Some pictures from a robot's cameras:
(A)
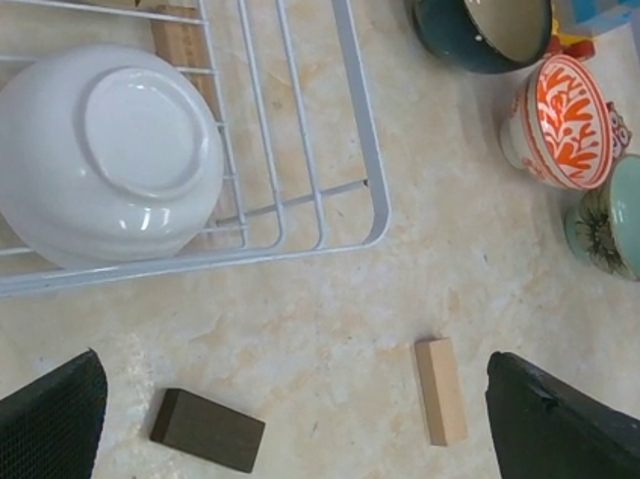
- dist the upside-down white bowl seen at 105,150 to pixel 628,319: 58.7 cm
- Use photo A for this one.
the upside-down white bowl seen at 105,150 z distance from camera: 27.0 cm
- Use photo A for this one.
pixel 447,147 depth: 53.7 cm
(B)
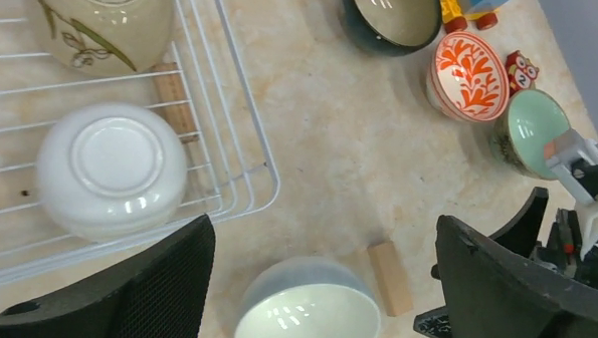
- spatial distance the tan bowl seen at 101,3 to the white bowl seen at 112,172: 12.4 cm
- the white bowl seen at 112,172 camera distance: 31.1 cm
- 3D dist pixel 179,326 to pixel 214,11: 40.5 cm
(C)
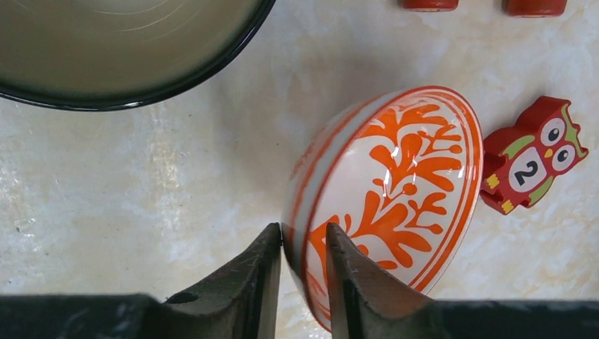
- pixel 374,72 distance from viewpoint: 18.9 cm
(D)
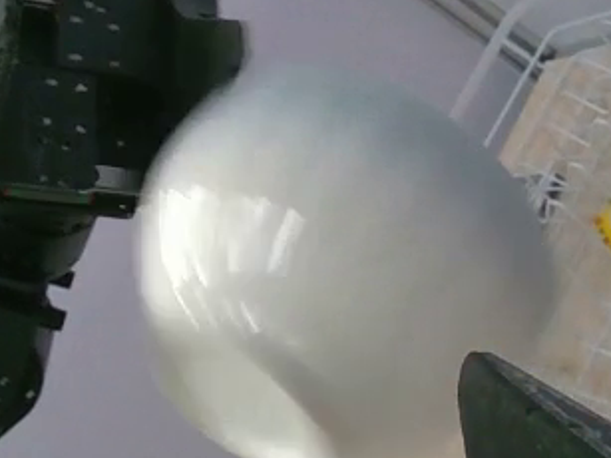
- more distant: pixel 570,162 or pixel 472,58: Pixel 472,58
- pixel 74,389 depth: 79.8 cm
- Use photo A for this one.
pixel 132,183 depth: 27.5 cm
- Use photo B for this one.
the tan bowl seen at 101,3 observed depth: 32.4 cm
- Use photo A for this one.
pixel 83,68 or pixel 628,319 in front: Pixel 83,68
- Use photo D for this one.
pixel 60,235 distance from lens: 35.7 cm
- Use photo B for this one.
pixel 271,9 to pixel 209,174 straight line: 20.3 cm
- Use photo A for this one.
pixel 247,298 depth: 39.2 cm
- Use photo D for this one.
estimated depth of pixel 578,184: 74.1 cm
